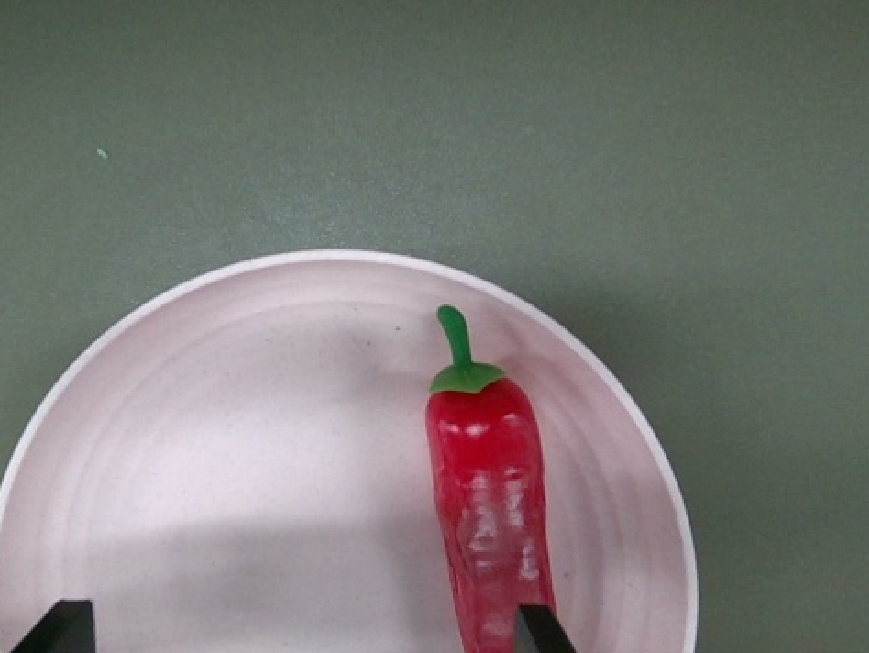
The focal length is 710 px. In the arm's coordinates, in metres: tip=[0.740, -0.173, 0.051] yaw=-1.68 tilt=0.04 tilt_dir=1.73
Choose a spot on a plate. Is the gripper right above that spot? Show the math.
Plate: pixel (219, 479)
Going straight down, the gripper lands at: (325, 535)
Error right in the image ≈ -0.032 m
Error up in the image ≈ 0.018 m
Image right, in the arm's axes = (cos(yaw), sin(yaw)) = (cos(-1.68), sin(-1.68)) = (-0.109, -0.994)
Image up, in the arm's axes = (-sin(yaw), cos(yaw)) = (0.994, -0.109)
Move = error right × image right + error up × image up = -0.032 × (-0.109, -0.994) + 0.018 × (0.994, -0.109) = (0.021, 0.030) m
New position = tip + move = (0.740, -0.173) + (0.021, 0.030) = (0.761, -0.143) m
Length of the move = √(0.021² + 0.030²) = 0.037 m
Lined up (within 0.02 m)? 0.037 ≥ 0.02, so no
